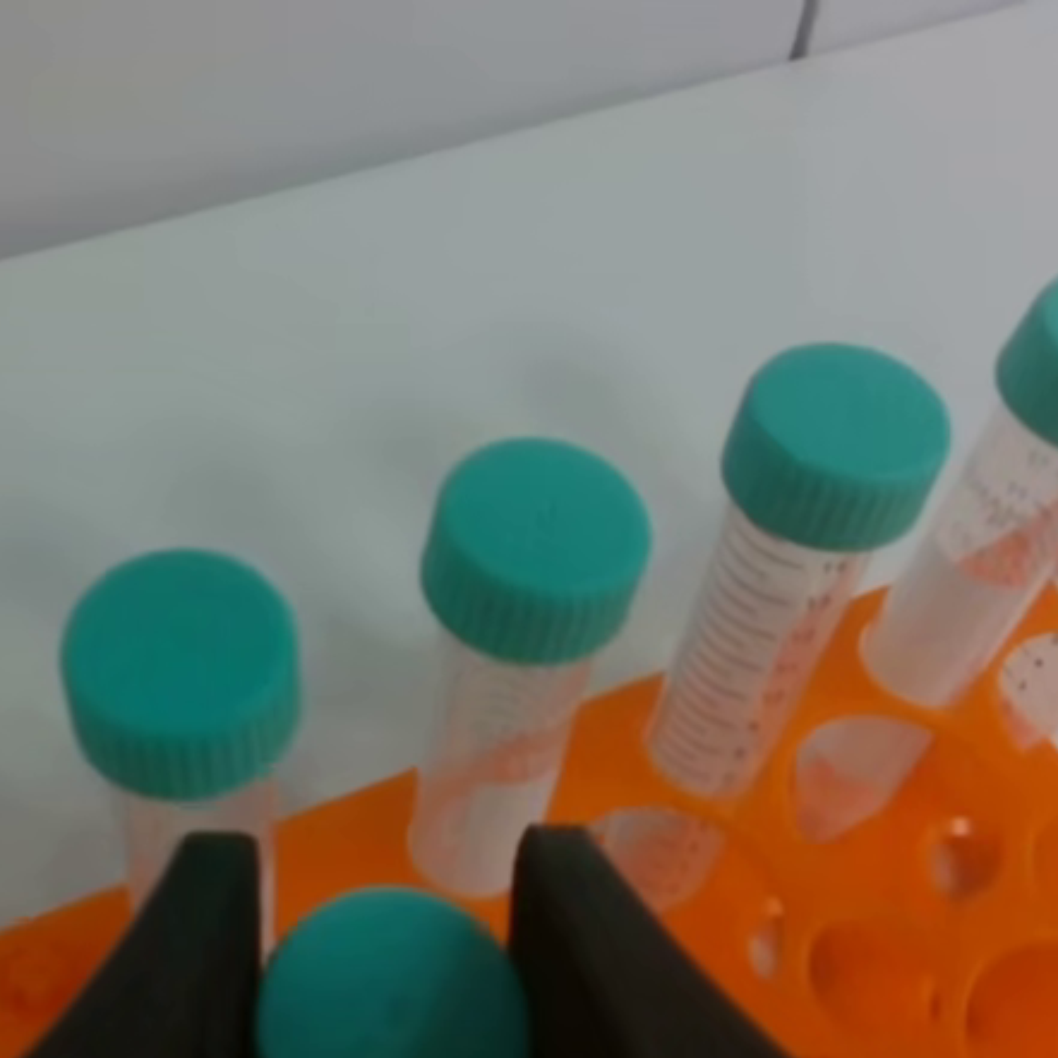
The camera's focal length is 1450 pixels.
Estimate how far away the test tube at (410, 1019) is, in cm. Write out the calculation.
Real size: about 1.9 cm
Endpoints: (257, 1019), (524, 1019)
Size in the image = 524 - 257 = 267 px
Depth = focal length * real size / size in the image = 1450 * 1.9 / 267 = 10.3 cm
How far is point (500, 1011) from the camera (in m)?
0.106
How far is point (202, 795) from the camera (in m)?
0.125
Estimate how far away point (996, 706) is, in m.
0.208
